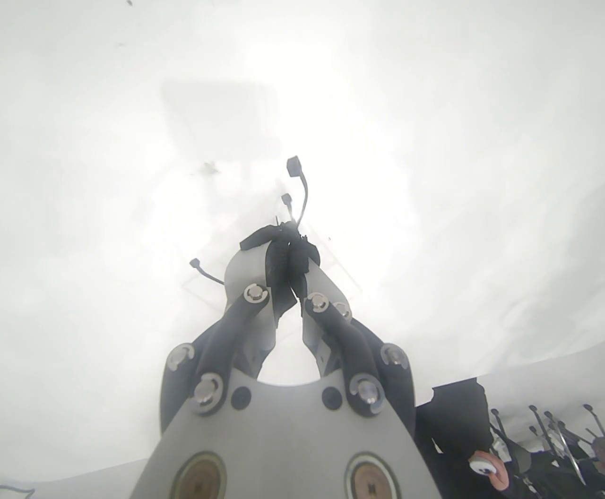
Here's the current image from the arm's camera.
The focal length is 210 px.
Tell me the distance from the camera to point (127, 87). (Unit: cm) Leave out the unit.
12.0

In terms of depth, which comes first from the camera: point (482, 46) or point (407, 245)?
point (482, 46)

When you look at this picture and think about how far things are from the camera, which would you say is nearer, point (352, 379) or point (409, 145)?
point (352, 379)

What's the length of the vector from point (482, 46) to point (409, 145)? (Unit: cm) Leave out the unit.
6.1

